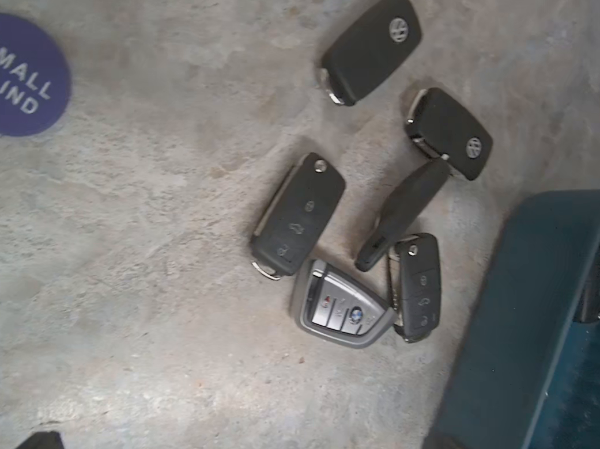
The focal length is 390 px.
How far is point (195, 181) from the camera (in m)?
0.202
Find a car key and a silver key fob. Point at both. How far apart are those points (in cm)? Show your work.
Car key: pixel (372, 48), depth ≈ 21.1 cm
Silver key fob: pixel (341, 312), depth ≈ 23.1 cm
Offset across the image ≈ 14.0 cm
Depth offset = 23.1 - 21.1 = 2.0 cm
Distance = √(offset across the image² + depth offset²) = √(14.0² + 2.0²) = 14.1 cm
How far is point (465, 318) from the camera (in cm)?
28.8
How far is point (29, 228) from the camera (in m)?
0.177
